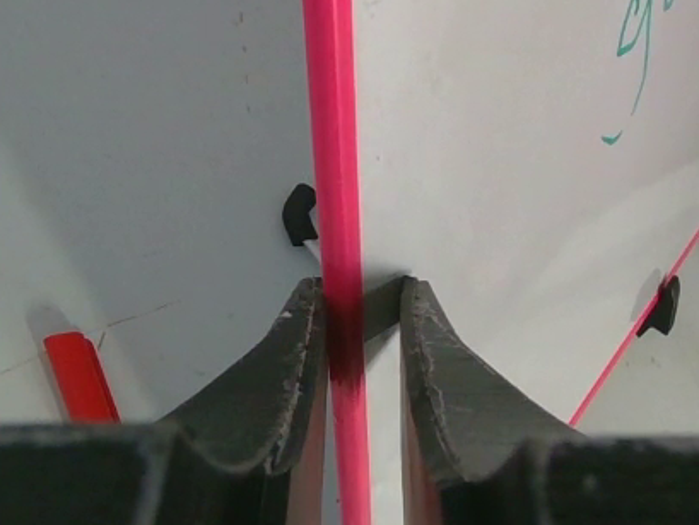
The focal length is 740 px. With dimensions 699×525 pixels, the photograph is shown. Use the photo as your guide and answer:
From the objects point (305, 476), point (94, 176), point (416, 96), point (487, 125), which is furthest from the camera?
point (94, 176)

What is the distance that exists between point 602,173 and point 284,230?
0.130m

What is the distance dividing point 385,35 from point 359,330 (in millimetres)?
54

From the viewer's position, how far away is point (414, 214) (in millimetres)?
139

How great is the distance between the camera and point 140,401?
0.809 ft

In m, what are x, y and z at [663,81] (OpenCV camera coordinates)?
(0.109, -0.063, 0.246)

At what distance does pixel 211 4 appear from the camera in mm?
316

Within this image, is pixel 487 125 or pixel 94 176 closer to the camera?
pixel 487 125

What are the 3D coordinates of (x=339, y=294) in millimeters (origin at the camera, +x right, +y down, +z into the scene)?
(-2, 6, 131)

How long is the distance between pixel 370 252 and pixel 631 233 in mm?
185

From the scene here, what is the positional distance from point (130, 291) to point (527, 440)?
204mm

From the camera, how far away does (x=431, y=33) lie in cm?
12.2

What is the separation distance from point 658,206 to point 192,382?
20.0cm

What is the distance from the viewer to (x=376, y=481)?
6.70 inches

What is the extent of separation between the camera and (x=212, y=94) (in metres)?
0.302

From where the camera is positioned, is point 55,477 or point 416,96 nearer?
point 55,477

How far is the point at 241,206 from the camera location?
11.49 inches

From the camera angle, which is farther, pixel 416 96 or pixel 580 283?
pixel 580 283

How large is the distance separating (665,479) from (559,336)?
8.77 inches

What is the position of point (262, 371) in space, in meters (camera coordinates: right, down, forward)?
(-0.011, 0.014, 0.098)

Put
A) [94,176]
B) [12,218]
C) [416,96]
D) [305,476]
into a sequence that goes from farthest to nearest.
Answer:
[94,176] → [12,218] → [416,96] → [305,476]

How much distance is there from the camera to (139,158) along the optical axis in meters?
0.274

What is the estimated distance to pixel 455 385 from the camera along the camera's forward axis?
0.092 meters
